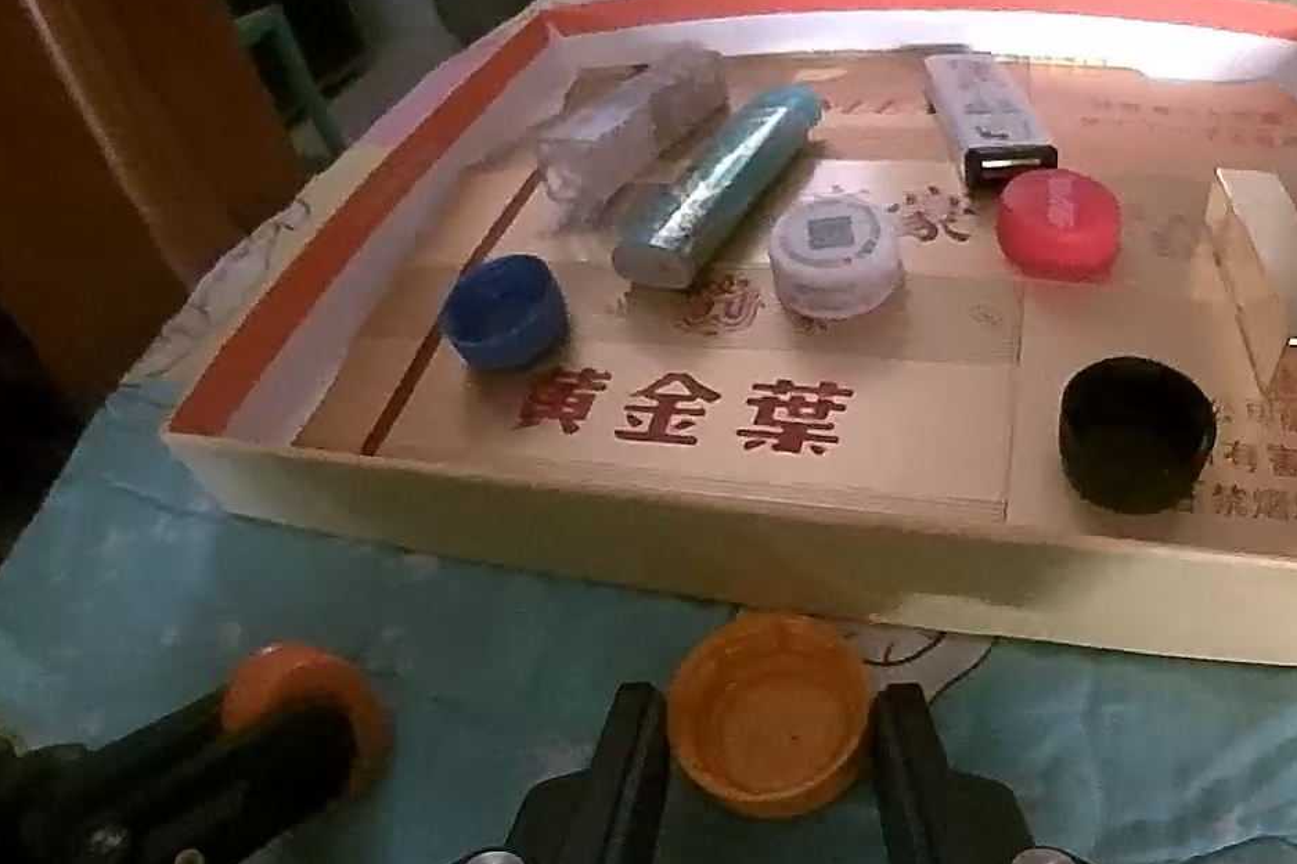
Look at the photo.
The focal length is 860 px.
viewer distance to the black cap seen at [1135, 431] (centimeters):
15
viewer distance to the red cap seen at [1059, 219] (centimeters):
18
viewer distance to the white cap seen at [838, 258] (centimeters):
18
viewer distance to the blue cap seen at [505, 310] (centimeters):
19
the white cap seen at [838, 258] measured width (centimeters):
3
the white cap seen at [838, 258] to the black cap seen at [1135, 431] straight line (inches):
3
